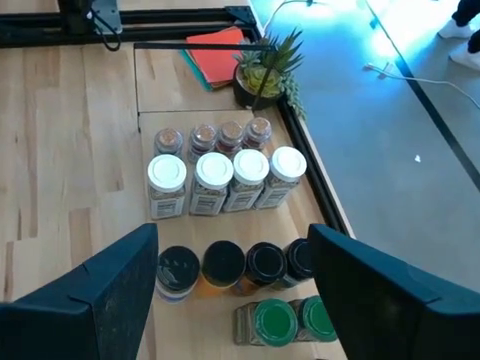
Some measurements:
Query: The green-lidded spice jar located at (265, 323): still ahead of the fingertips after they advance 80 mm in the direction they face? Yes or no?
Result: Yes
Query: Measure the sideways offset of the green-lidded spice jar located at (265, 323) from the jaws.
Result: Right 49 mm
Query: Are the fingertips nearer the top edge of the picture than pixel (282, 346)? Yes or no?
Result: Yes
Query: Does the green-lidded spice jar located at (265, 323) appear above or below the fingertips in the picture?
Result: Below
